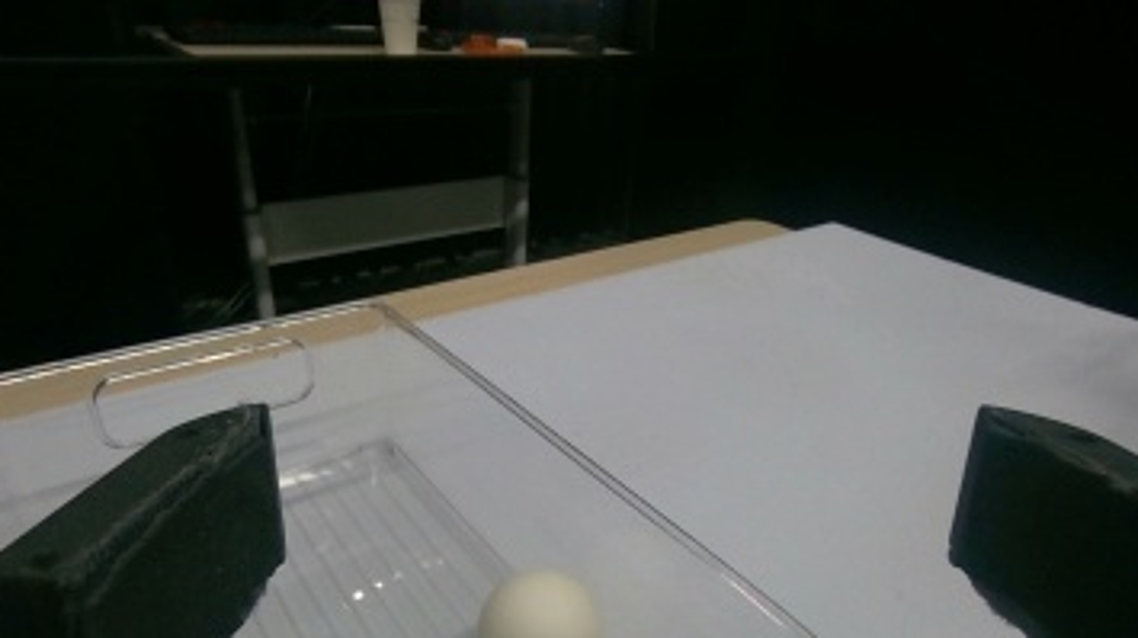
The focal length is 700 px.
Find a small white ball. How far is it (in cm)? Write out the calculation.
Pixel: (540, 633)
Edge pixels: (479, 636), (601, 636)
Size in pixels = 601 − 479 = 122 px
Physical size ≈ 3.9 cm
Distance from the camera = focal length × physical size ÷ size in pixels = 700 × 3.9 ÷ 122 = 22.4 cm
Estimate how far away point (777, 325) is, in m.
0.52
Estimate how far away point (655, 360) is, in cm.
45.9
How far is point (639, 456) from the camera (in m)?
0.36
